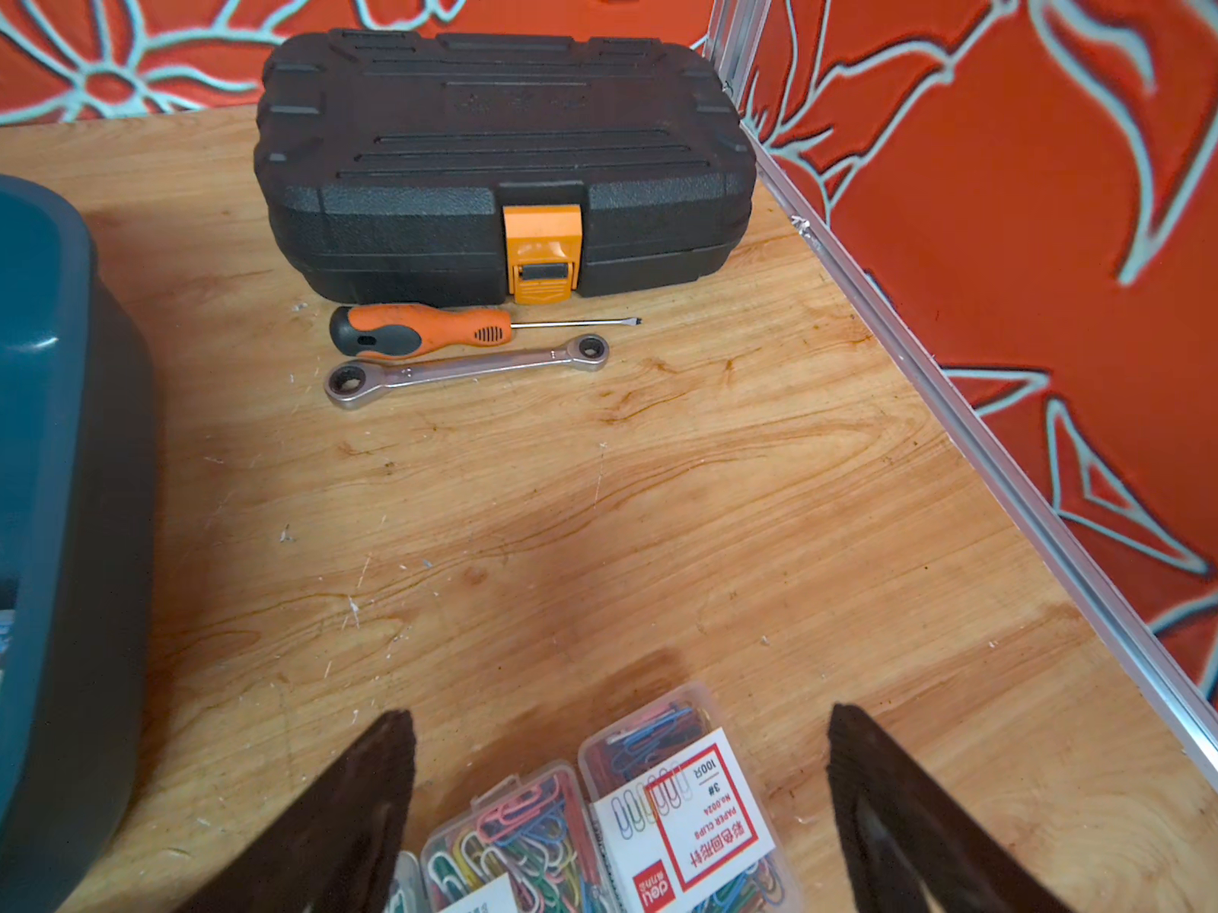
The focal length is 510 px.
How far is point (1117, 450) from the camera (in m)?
0.295
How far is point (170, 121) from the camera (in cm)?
32.1
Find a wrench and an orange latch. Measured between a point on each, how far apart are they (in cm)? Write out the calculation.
Wrench: at (361, 382), depth ≈ 24.4 cm
Orange latch: at (544, 230), depth ≈ 24.2 cm
Difference across the image ≈ 11.0 cm
Depth difference = 24.4 − 24.2 = 0.2 cm
Distance = √(difference across the image² + depth difference²) = √(11.0² + 0.2²) = 11.0 cm
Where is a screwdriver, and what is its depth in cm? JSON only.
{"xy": [397, 331], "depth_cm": 24.4}
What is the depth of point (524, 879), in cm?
15.3
